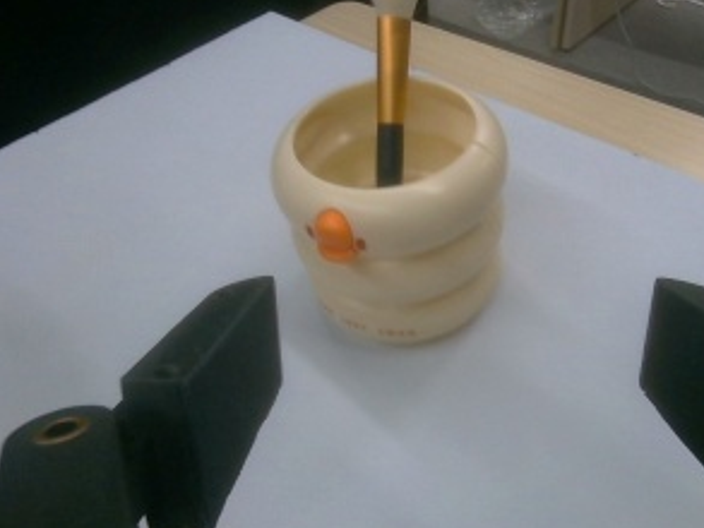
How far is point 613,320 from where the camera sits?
0.823ft

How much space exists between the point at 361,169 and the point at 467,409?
13.1 cm

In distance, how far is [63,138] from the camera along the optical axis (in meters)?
0.446

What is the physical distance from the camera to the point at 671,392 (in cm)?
8.3

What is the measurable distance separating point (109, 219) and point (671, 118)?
0.412 meters

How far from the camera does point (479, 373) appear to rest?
0.808ft

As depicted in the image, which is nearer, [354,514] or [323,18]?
[354,514]

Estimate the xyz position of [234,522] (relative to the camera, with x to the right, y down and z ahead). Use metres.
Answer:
(-0.048, 0.108, 0.223)

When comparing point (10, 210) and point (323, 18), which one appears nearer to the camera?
point (10, 210)

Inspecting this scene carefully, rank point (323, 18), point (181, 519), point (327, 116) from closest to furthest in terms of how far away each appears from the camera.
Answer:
point (181, 519), point (327, 116), point (323, 18)

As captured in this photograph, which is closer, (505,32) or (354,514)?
(354,514)

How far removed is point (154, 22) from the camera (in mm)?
536

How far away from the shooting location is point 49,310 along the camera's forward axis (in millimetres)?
323

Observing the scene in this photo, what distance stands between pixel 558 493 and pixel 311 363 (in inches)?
5.11

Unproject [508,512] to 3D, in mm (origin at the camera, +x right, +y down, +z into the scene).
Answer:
(63, 101, 203)

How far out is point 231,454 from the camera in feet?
0.257

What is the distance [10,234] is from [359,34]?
348mm

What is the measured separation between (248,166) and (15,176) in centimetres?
18.0

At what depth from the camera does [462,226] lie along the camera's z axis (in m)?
0.205

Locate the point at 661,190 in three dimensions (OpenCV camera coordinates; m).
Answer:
(0.191, -0.045, 0.302)

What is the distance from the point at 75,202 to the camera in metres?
0.387

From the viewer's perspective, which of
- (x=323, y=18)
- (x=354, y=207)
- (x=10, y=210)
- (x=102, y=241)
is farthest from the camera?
(x=323, y=18)

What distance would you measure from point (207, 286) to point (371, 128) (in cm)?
13.4
